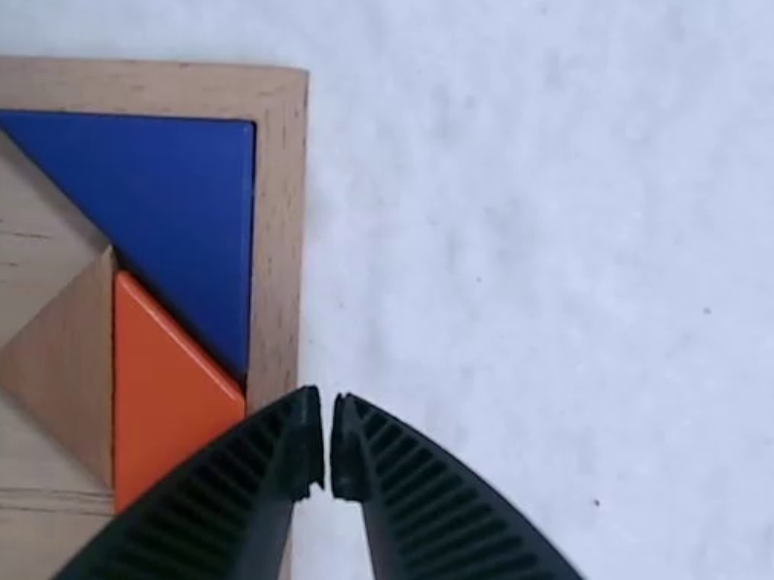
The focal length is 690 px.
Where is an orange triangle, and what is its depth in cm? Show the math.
Pixel: (165, 405)
Endpoints: (114, 391), (243, 392)
Apparent size = sqrt((243 - 114)^2 + (392 - 391)^2) = 129 px
Real size ≈ 2.5 cm
Distance from the camera = focal length * real size / apparent size = 690 * 2.5 / 129 = 13.4 cm
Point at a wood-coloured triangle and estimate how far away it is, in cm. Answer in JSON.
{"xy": [58, 357], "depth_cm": 13.2}
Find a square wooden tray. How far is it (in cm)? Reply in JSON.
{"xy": [280, 183], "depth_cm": 13.0}
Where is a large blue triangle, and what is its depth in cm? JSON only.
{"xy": [158, 197], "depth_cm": 12.9}
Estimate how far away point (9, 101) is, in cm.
12.8
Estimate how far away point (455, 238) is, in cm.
14.1
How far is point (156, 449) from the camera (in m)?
0.13
